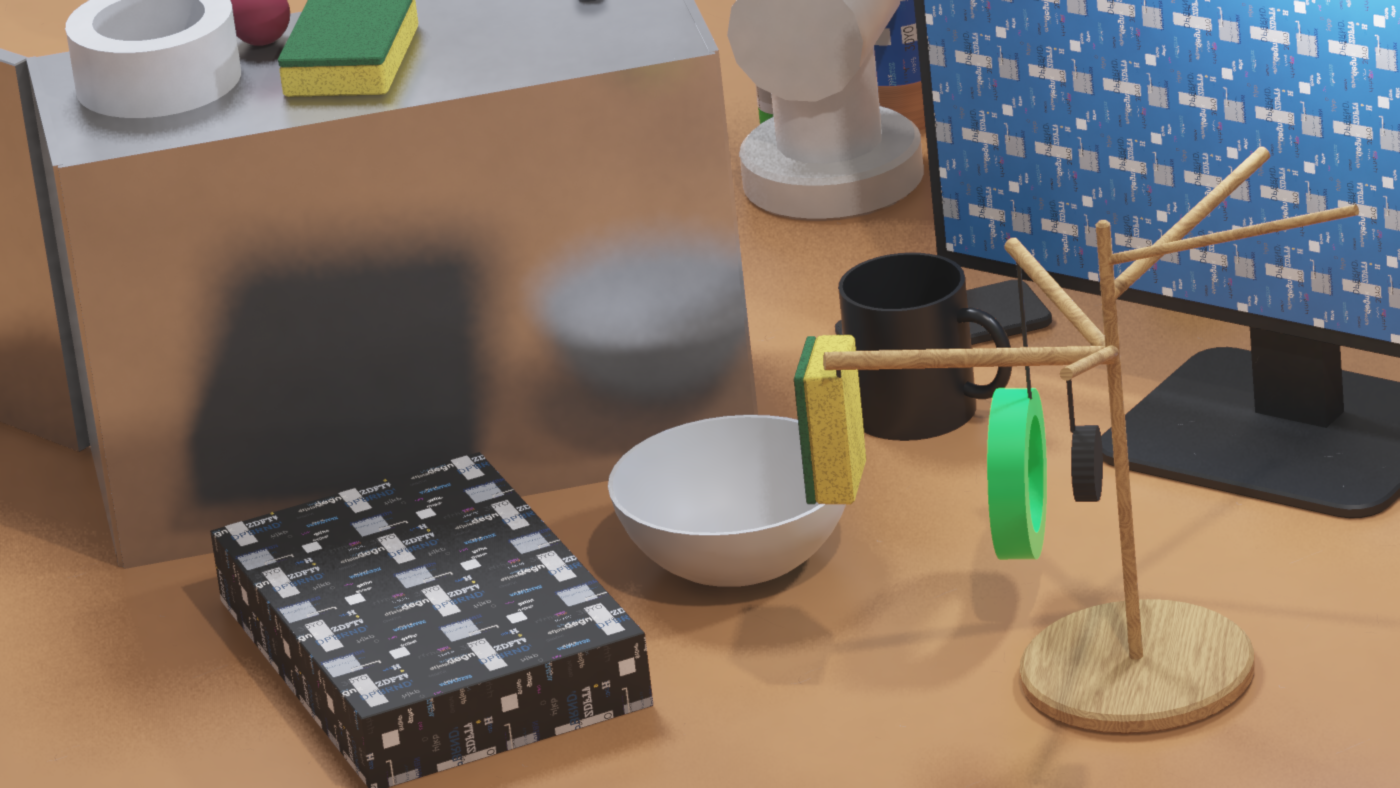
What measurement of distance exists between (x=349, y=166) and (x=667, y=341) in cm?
26.0

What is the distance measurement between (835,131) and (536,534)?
1.960ft

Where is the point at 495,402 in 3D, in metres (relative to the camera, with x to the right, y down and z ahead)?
(-0.138, 0.006, 4.227)

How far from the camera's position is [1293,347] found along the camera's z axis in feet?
13.778

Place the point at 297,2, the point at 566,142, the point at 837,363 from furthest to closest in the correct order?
the point at 297,2 → the point at 566,142 → the point at 837,363

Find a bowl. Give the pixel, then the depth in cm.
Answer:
[721,500], 419.6 cm

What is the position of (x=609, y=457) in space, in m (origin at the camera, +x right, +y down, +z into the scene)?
(-0.062, 0.043, 4.263)

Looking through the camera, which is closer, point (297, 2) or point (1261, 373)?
point (1261, 373)

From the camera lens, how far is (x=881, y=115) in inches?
183.33

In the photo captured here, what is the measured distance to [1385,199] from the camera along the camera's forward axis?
13.411 feet

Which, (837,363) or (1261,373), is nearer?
(837,363)

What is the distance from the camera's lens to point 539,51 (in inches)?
164.30

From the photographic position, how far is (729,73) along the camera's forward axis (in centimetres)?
483.1

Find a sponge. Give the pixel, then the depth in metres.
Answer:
[829, 423], 3.858 metres

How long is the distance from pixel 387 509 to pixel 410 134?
0.250 meters

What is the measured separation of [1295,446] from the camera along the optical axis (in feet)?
13.767

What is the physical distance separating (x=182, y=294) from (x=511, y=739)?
405 mm

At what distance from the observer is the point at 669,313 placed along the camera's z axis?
4222 millimetres

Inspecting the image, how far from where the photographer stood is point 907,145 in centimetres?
460.7
